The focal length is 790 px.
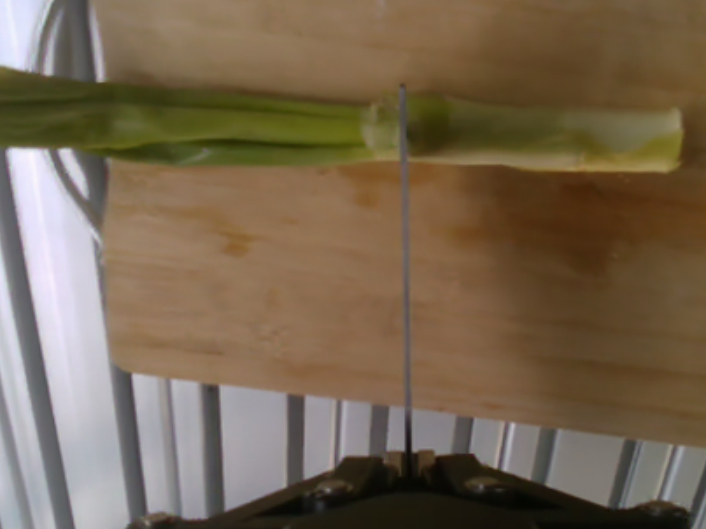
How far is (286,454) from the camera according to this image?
386 millimetres

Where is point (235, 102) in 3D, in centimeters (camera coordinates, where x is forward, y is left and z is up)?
(27.7, 4.0, 5.6)

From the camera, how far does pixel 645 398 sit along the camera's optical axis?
0.334 metres

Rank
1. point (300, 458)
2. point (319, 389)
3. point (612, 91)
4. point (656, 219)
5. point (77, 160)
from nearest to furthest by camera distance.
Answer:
point (612, 91) < point (656, 219) < point (77, 160) < point (319, 389) < point (300, 458)

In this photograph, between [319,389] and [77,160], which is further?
[319,389]

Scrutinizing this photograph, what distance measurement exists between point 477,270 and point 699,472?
158 mm

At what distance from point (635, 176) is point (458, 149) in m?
0.068

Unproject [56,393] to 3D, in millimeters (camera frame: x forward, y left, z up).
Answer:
(381, 135, -59)

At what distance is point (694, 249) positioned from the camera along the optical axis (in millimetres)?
294

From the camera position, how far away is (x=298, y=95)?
282 millimetres

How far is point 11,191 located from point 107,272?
0.049 m

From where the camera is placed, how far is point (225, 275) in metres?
0.325

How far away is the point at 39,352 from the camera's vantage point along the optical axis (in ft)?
1.214

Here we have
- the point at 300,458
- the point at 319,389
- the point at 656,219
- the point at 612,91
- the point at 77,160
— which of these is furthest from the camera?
the point at 300,458

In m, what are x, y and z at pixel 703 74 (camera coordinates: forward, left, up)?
(0.260, -0.119, 0.065)

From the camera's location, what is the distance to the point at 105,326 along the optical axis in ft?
1.176

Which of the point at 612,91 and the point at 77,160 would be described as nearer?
the point at 612,91

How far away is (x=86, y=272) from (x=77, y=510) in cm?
14.4

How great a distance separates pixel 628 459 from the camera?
14.37 inches

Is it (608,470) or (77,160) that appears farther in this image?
(608,470)

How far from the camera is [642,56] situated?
26.0cm

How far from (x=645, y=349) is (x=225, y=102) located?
19.4cm

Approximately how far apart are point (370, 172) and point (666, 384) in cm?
15.7
